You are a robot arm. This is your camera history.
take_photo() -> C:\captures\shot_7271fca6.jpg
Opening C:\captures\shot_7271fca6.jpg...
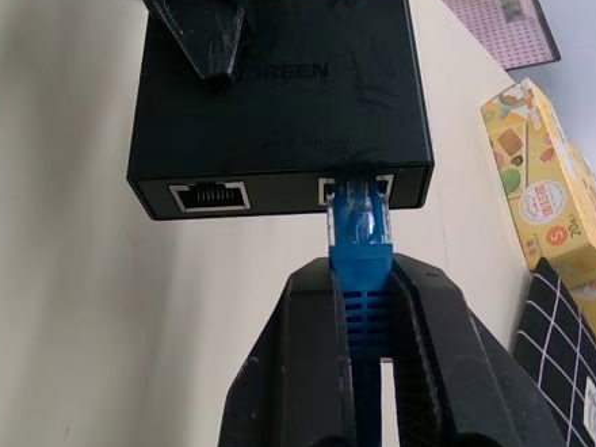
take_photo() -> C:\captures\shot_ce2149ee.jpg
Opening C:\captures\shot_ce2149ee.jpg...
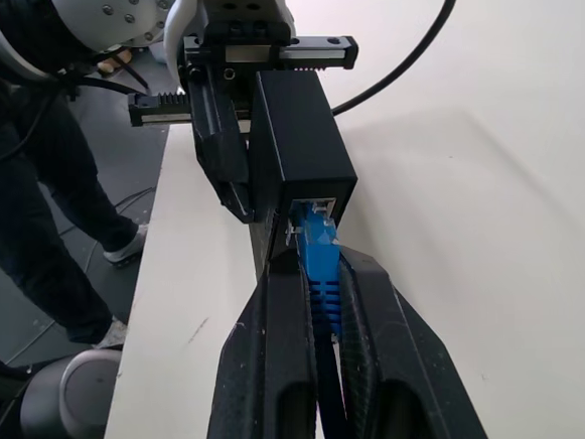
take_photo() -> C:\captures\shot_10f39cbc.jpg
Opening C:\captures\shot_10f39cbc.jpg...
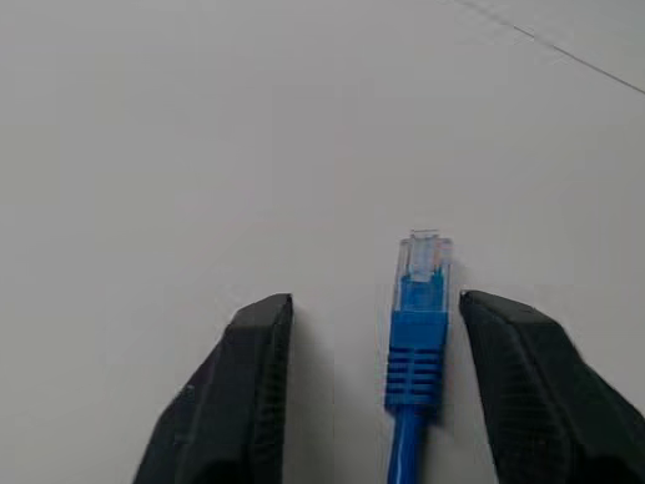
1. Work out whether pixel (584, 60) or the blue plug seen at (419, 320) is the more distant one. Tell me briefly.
The more distant is pixel (584, 60).
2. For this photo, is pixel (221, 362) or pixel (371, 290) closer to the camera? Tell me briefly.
I'd say pixel (221, 362).
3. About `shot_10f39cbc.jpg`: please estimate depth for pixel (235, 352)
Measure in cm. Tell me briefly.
7.2 cm, roughly.
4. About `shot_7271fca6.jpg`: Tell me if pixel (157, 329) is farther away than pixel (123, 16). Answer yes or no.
no
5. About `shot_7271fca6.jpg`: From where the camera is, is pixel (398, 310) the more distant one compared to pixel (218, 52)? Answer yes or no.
no
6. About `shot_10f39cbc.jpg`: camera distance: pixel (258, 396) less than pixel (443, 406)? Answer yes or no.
yes
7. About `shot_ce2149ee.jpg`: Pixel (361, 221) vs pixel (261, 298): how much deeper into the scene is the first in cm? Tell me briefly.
Close to 15.1 cm.
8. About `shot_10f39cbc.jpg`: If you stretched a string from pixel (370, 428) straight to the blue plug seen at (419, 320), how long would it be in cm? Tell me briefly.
The distance is about 2.3 cm.
